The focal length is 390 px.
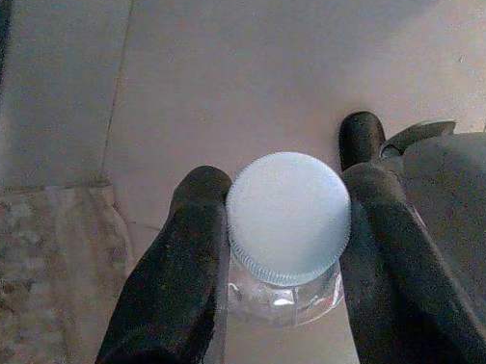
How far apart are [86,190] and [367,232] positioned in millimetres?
637

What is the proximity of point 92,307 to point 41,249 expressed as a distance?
0.127m

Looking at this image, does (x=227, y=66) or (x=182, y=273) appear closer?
(x=182, y=273)

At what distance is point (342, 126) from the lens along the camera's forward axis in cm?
59.3

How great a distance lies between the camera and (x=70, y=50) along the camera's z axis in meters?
0.616

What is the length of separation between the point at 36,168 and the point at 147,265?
26.30 inches

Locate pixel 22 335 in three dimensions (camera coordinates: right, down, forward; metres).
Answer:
(-0.369, 0.258, 0.677)

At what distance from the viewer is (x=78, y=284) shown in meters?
0.665

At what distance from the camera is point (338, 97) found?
58.8cm

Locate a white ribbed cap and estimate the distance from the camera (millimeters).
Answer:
(288,218), 83 millimeters

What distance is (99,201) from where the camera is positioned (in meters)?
0.649

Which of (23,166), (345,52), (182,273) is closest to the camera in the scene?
(182,273)

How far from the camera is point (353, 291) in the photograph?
0.274 ft

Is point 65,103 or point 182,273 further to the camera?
point 65,103

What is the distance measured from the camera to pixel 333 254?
3.24 inches

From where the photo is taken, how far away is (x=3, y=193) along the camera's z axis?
25.70 inches

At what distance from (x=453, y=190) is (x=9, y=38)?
678mm

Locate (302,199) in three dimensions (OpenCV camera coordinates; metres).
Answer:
(0.013, 0.004, 0.084)
